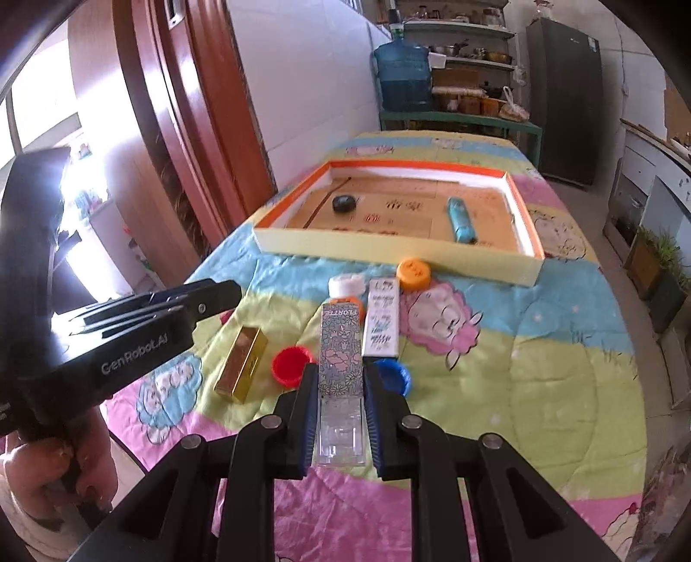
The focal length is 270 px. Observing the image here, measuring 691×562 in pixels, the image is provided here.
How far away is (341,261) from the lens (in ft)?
0.88

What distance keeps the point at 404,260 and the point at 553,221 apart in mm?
250

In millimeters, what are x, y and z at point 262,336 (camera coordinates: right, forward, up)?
(-65, 205, -27)

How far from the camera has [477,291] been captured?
209 mm

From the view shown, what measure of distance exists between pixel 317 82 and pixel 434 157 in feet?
1.18

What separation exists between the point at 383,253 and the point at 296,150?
0.39 metres

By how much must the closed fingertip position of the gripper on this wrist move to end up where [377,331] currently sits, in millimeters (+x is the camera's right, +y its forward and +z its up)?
(23, 59, 15)

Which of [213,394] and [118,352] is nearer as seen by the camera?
[118,352]

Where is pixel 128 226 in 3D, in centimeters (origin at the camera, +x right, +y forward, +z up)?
(-65.0, 58.1, 22.8)

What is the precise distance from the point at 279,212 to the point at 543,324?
1.047 feet

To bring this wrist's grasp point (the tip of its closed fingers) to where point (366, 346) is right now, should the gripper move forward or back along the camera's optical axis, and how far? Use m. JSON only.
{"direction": "forward", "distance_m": 0.052}

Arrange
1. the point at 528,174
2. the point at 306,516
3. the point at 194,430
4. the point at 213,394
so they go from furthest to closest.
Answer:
the point at 528,174 > the point at 213,394 > the point at 194,430 > the point at 306,516

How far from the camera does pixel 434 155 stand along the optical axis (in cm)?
47.9

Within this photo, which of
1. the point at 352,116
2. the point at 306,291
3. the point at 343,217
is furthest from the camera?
the point at 352,116

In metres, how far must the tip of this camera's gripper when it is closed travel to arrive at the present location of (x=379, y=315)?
0.08

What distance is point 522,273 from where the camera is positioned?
19.5cm

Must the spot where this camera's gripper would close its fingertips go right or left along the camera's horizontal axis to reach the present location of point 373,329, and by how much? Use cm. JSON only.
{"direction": "right", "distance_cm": 2.1}

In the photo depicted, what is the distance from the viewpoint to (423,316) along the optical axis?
20.3cm

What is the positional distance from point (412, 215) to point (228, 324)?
0.24 metres

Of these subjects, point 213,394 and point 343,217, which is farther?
point 343,217

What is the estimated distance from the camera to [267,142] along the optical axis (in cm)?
39.6

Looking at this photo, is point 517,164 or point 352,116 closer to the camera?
point 517,164

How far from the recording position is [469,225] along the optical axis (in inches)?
10.09

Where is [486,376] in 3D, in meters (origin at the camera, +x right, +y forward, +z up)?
(0.098, 0.158, -0.051)

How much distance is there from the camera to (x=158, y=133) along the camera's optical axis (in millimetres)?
329

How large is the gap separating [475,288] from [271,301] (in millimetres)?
185

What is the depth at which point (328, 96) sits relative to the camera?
0.57 m
